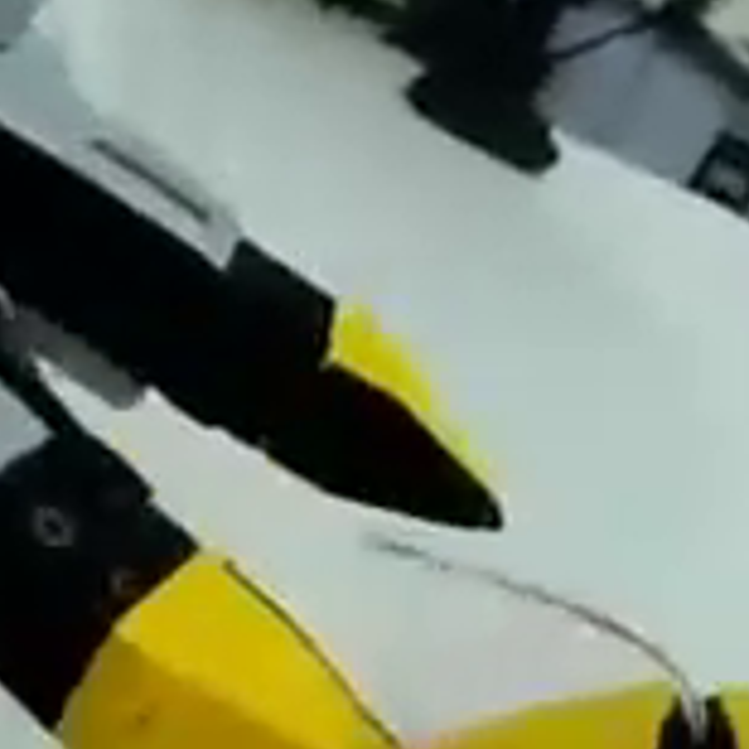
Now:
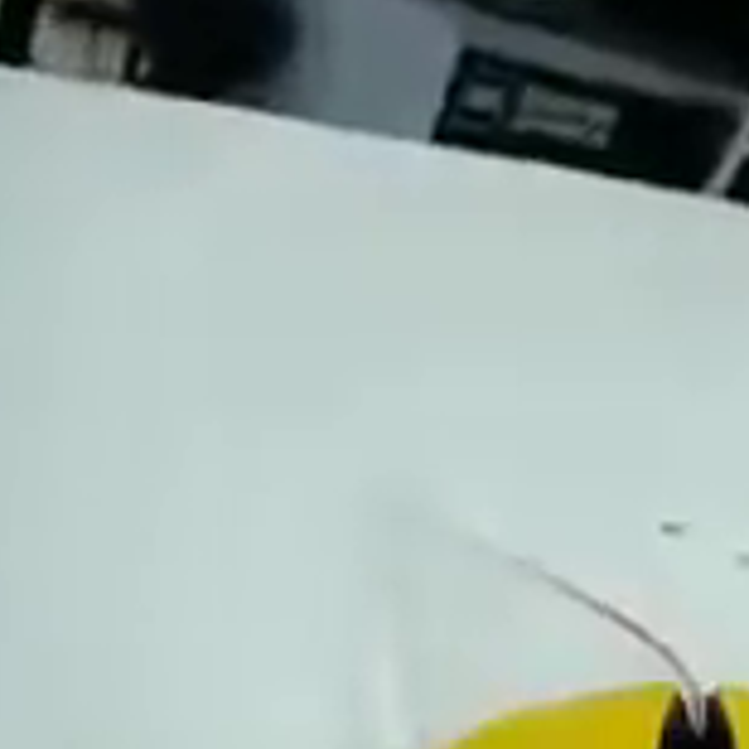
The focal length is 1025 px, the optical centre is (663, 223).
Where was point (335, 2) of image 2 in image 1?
[604, 54]
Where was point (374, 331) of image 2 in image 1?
out of view
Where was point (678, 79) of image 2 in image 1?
out of view
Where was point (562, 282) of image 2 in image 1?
out of view
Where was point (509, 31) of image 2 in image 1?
out of view
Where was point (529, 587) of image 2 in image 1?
out of view
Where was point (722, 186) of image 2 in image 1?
out of view
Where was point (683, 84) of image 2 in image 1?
out of view
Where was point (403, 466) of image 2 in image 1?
out of view
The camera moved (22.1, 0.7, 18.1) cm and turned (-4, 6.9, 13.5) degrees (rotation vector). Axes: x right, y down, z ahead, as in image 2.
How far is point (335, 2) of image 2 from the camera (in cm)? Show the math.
Match in image 1: (604, 54)
Lens distortion: too large to triangulate
Estimated depth: about 239.7 cm
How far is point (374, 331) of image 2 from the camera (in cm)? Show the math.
Match in image 1: out of view, so can't triangulate
Estimated depth: about 45.1 cm
